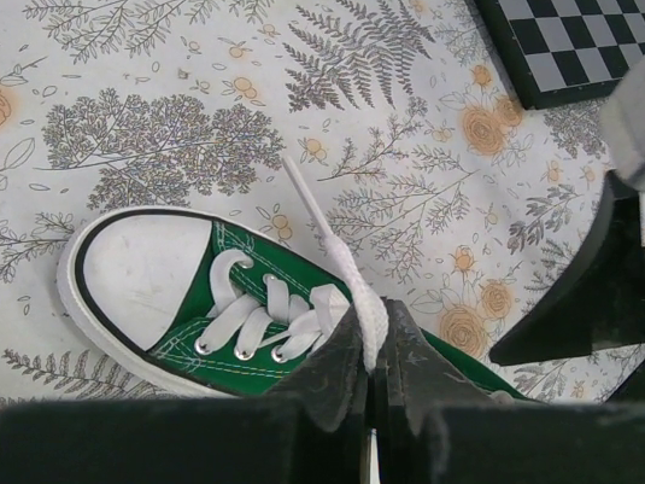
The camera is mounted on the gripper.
How far is the point at (154, 297) from where the picture was taken? Measure in meters. Number only.
Answer: 0.25
What's the range from the camera to the point at (157, 164)? Measure in meters. Number only.
Answer: 0.31
Tell me which of the point at (24, 114) and the point at (357, 130) is more distant from the lens.
Answer: point at (357, 130)
